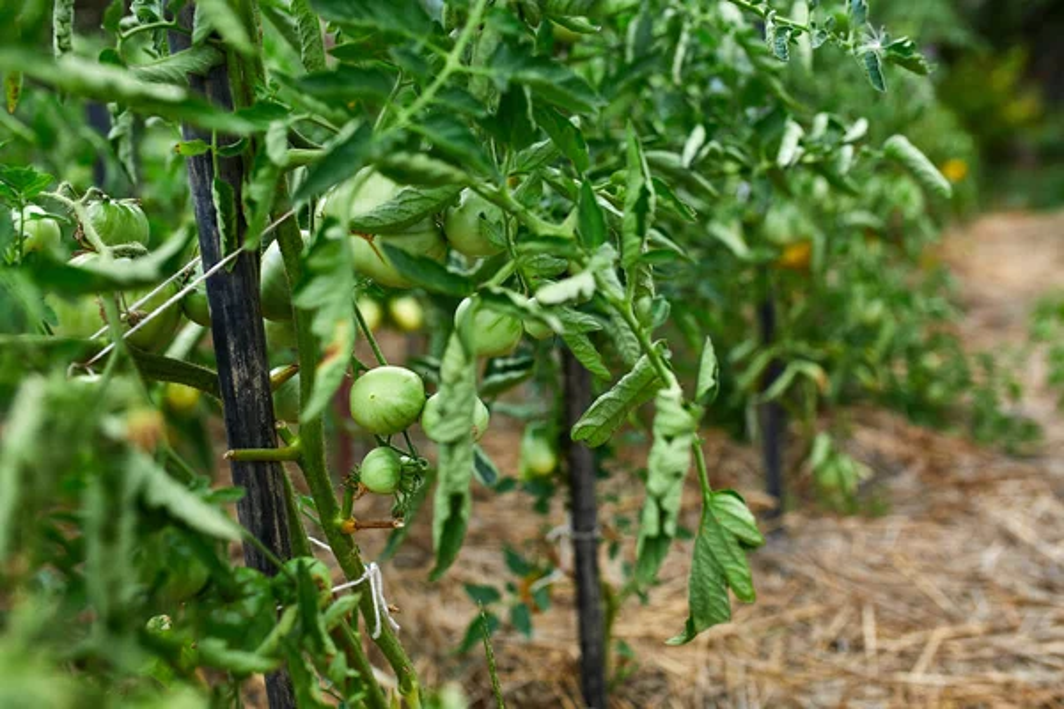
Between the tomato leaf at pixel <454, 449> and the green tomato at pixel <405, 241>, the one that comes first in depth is the tomato leaf.
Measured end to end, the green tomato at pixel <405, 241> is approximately 66 mm.
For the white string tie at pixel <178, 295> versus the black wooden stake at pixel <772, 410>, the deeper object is the black wooden stake.
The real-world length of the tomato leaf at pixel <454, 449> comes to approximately 154 mm.
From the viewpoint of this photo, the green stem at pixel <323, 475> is 1055 mm away.
